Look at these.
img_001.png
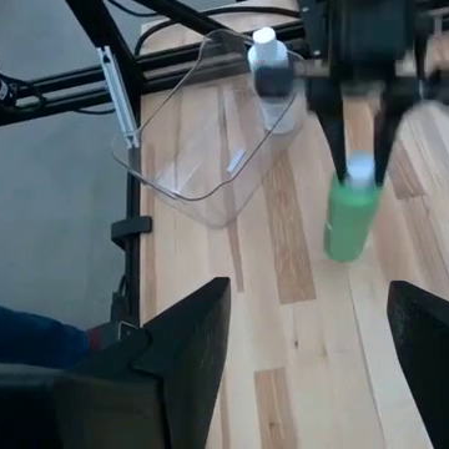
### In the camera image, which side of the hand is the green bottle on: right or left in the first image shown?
Right.

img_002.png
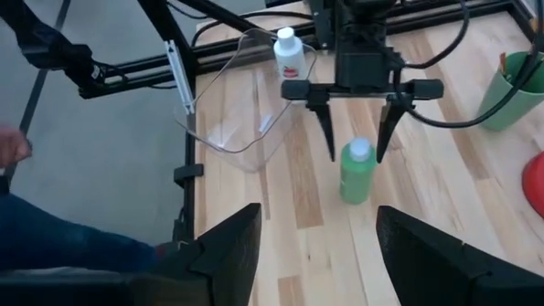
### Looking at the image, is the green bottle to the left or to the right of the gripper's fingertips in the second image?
Right.

